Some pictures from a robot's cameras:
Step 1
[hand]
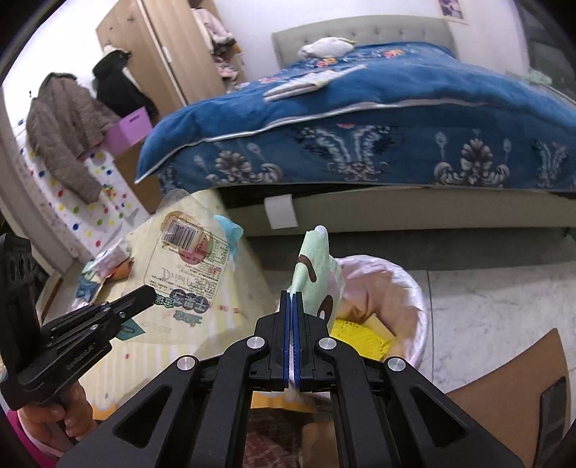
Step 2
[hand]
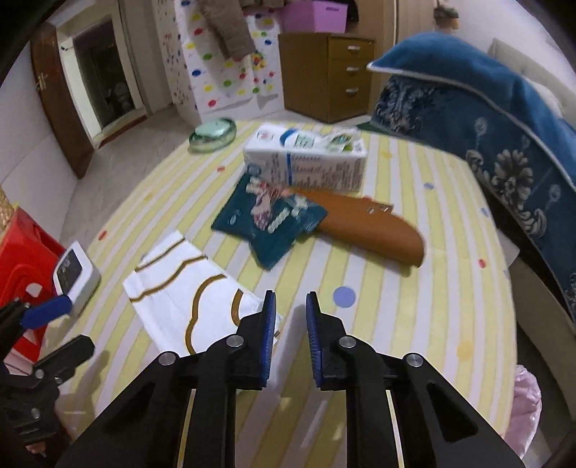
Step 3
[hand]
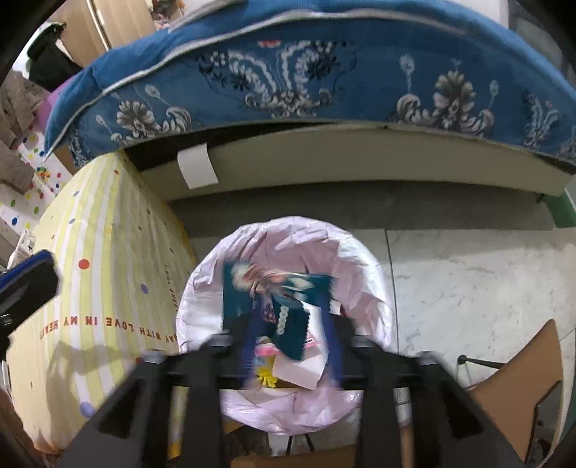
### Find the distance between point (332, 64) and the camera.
243 mm.

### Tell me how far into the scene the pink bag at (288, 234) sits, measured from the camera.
307 mm.

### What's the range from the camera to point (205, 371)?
61 mm.

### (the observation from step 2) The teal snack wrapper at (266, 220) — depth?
158 mm.

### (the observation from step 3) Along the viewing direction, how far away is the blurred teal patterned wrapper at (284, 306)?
111 mm.

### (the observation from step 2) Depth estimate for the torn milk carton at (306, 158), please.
175 mm.

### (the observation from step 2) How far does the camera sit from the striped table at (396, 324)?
123 mm.

